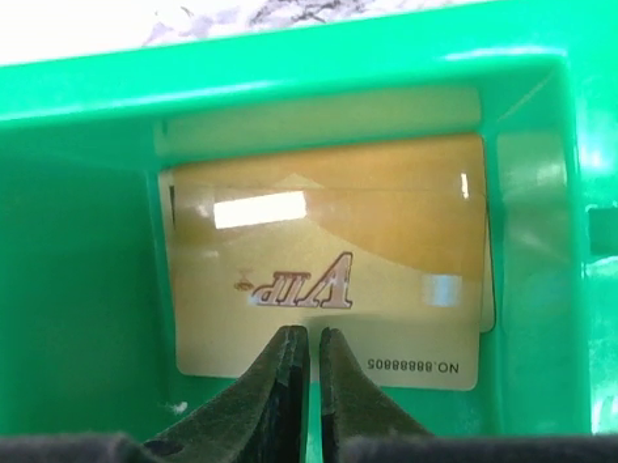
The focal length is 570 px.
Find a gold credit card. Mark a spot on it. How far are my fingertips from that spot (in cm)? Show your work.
Where the fingertips would meet: pixel (313, 341), depth ≈ 14.9 cm
Gold credit card: pixel (331, 236), depth ≈ 15.5 cm
Ahead = object depth - fingertip depth = 15.5 - 14.9 = 0.6 cm
Right of the fingertips ≈ 0.5 cm
Down from the fingertips ≈ -2.8 cm
Distance = sqrt(ahead^2 + right^2 + down^2) = sqrt(0.6^2 + 0.5^2 + (-2.8)^2) = 2.9 cm
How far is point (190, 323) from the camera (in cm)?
16.6
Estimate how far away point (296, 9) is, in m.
0.16
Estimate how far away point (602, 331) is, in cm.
8.4
